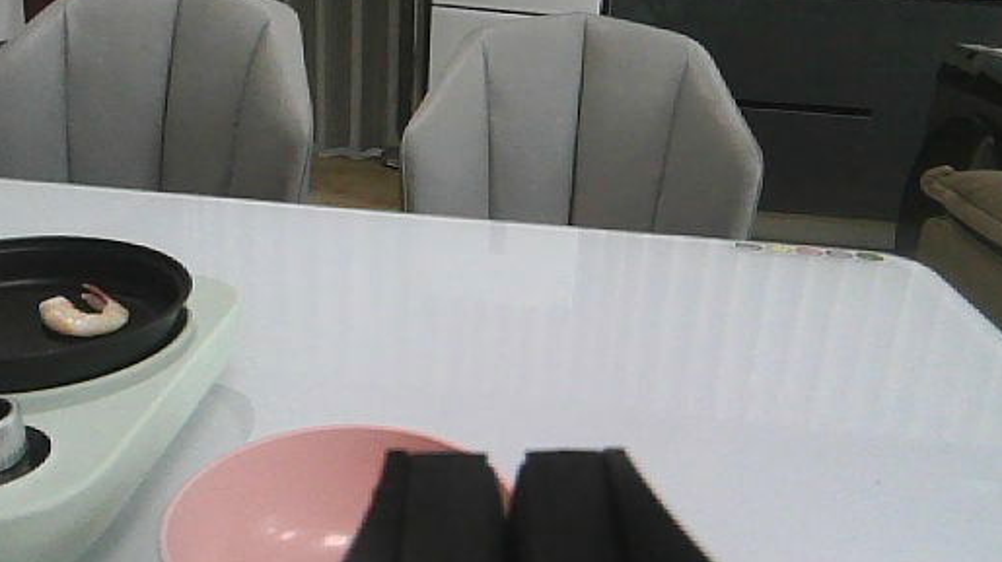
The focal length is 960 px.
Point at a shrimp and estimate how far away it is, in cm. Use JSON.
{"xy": [59, 314], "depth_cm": 50.4}
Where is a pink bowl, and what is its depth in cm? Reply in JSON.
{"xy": [257, 529], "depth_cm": 41.0}
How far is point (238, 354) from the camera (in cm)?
61.1
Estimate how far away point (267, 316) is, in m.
0.673
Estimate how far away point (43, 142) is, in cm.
135.4
